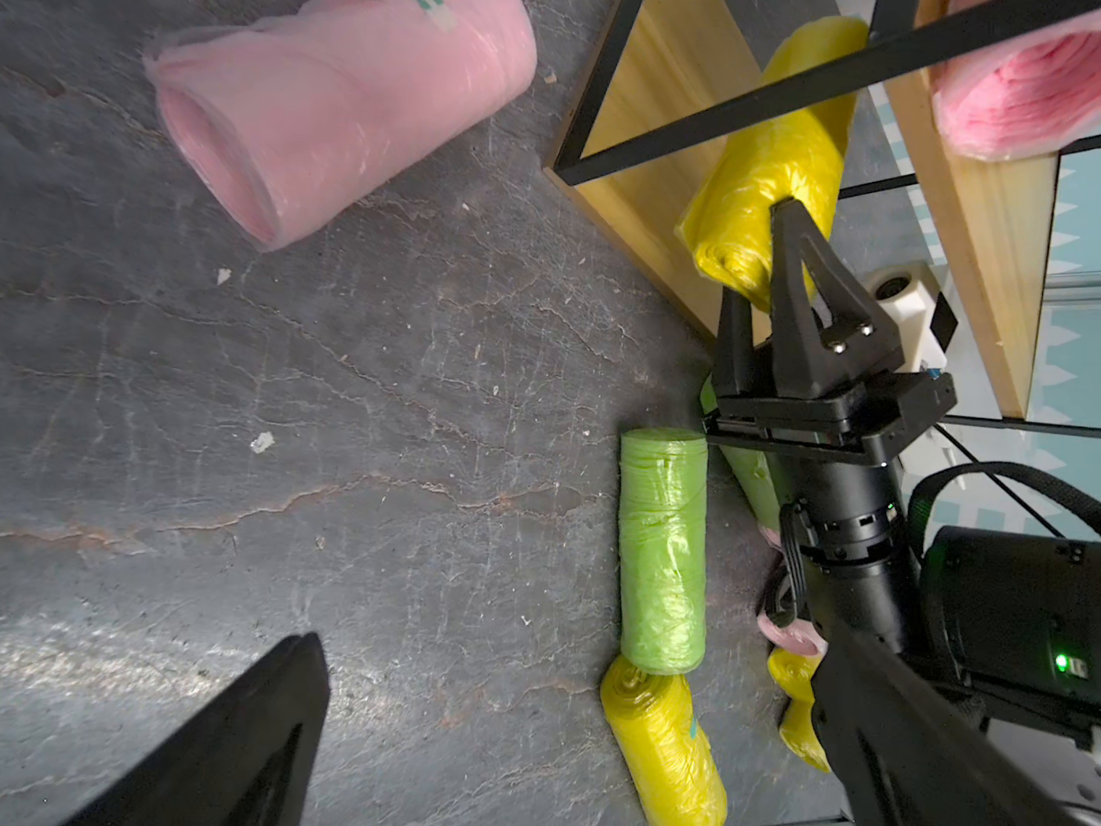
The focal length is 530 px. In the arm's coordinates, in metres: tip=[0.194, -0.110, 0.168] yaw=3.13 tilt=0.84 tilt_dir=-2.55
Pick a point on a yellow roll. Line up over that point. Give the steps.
Yellow roll: pixel (778, 151)
Going straight down, the gripper lands at: (302, 500)
Offset right in the picture ≈ 0.162 m
Offset up in the picture ≈ 0.136 m
Picture right, in the arm's axes = (cos(yaw), sin(yaw)) = (cos(3.13), sin(3.13)) = (-1.000, 0.012)
Picture up, in the arm's axes = (-sin(yaw), cos(yaw)) = (-0.012, -1.000)
Move = offset right * picture right + offset up * picture up = 0.162 * (-1.000, 0.012) + 0.136 * (-0.012, -1.000) = (-0.164, -0.134) m
Goal = tip + move = (0.194, -0.110) + (-0.164, -0.134) = (0.030, -0.244) m
Length of the move = sqrt((-0.164)^2 + (-0.134)^2) = 0.212 m
Lined up to begin with (within 0.02 m)? 0.212 >= 0.02, so no
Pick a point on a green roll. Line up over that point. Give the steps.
Green roll: pixel (663, 551)
Going straight down, the gripper lands at: (302, 500)
Offset right in the picture ≈ 0.183 m
Offset up in the picture ≈ -0.054 m
Picture right, in the arm's axes = (cos(yaw), sin(yaw)) = (cos(3.13), sin(3.13)) = (-1.000, 0.012)
Picture up, in the arm's axes = (-sin(yaw), cos(yaw)) = (-0.012, -1.000)
Move = offset right * picture right + offset up * picture up = 0.183 * (-1.000, 0.012) + (-0.054) * (-0.012, -1.000) = (-0.182, 0.056) m
Goal = tip + move = (0.194, -0.110) + (-0.182, 0.056) = (0.012, -0.054) m
Length of the move = sqrt((-0.182)^2 + 0.056^2) = 0.190 m
Lined up to begin with (within 0.02 m)? 0.190 >= 0.02, so no
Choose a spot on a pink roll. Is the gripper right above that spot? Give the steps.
Pink roll: pixel (336, 94)
Going straight down, the gripper lands at: (302, 500)
Offset right in the picture ≈ -0.001 m
Offset up in the picture ≈ 0.133 m
Picture right, in the arm's axes = (cos(yaw), sin(yaw)) = (cos(3.13), sin(3.13)) = (-1.000, 0.012)
Picture up, in the arm's axes = (-sin(yaw), cos(yaw)) = (-0.012, -1.000)
Move = offset right * picture right + offset up * picture up = -0.001 * (-1.000, 0.012) + 0.133 * (-0.012, -1.000) = (-0.001, -0.133) m
Goal = tip + move = (0.194, -0.110) + (-0.001, -0.133) = (0.193, -0.243) m
Length of the move = sqrt((-0.001)^2 + (-0.133)^2) = 0.133 m
Lined up (within 0.02 m)? 0.133 >= 0.02, so no
